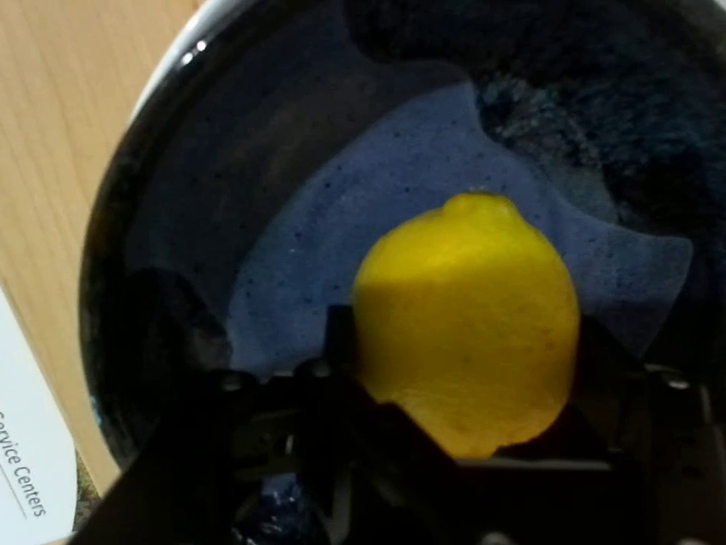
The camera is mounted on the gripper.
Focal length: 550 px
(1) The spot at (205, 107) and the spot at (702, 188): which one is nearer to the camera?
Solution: The spot at (205, 107)
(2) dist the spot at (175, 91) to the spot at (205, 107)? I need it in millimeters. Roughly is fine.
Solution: 9 mm
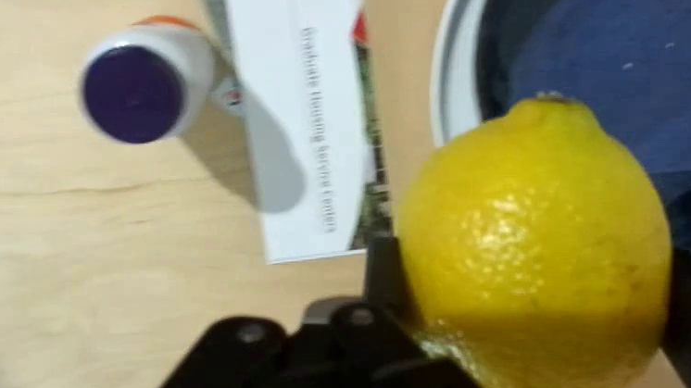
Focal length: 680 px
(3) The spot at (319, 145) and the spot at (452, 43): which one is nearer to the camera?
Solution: The spot at (452, 43)
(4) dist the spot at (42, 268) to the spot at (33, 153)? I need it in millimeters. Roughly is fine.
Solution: 71 mm
